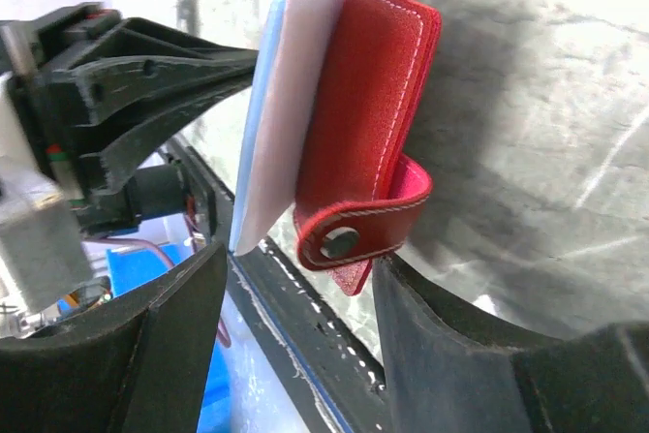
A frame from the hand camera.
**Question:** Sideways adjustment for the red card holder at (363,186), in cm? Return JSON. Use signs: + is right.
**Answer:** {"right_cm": 2.2}

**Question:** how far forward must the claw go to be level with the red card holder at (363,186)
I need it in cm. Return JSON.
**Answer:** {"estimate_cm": 0.9}

